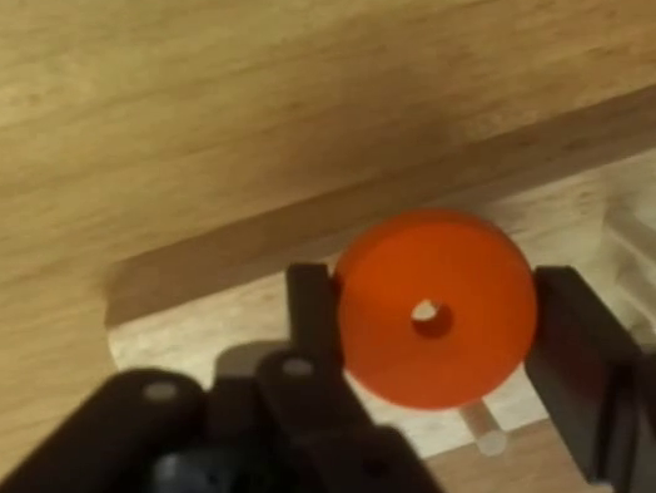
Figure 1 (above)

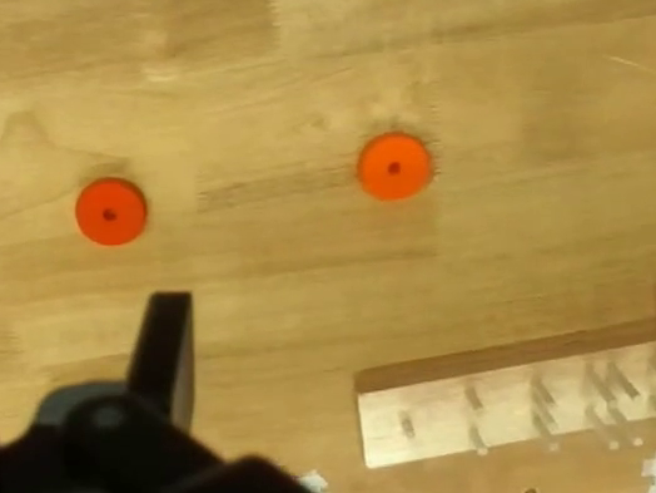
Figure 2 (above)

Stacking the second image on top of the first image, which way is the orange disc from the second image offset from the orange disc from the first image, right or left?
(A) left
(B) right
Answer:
(A) left
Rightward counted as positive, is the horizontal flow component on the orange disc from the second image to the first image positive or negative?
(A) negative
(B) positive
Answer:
(B) positive
